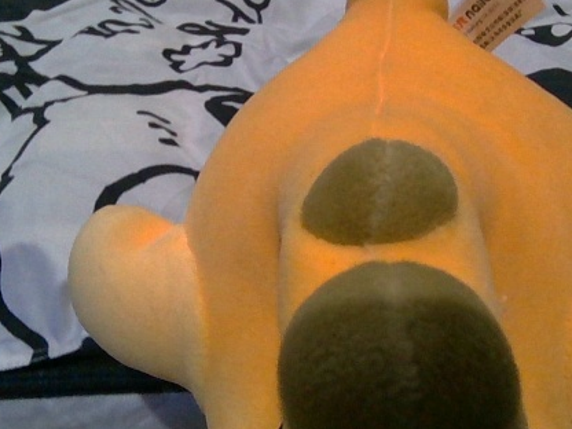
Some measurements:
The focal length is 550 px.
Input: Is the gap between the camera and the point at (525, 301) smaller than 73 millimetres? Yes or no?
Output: no
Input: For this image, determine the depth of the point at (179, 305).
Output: 135 millimetres
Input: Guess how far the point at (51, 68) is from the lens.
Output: 402 millimetres
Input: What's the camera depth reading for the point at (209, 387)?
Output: 125 millimetres
